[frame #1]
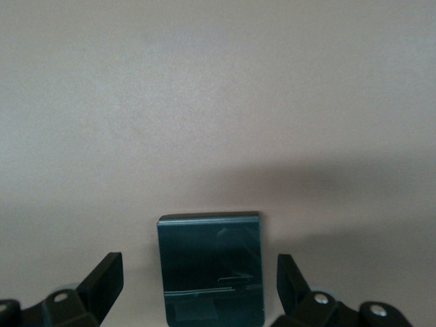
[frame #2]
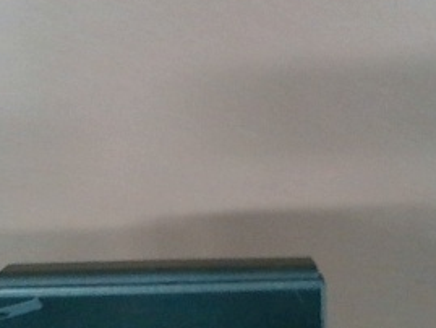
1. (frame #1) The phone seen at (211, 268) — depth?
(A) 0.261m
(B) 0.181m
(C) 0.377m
B
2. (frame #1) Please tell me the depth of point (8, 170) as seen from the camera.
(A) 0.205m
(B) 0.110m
A
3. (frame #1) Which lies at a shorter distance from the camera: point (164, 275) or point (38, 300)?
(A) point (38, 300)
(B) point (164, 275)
B
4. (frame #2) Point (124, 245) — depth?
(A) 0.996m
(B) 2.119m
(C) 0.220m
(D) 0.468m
C
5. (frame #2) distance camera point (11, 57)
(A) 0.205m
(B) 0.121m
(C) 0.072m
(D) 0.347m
A
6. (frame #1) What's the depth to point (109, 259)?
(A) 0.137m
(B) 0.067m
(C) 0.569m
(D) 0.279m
A
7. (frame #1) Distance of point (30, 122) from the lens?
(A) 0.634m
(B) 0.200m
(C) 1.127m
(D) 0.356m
B
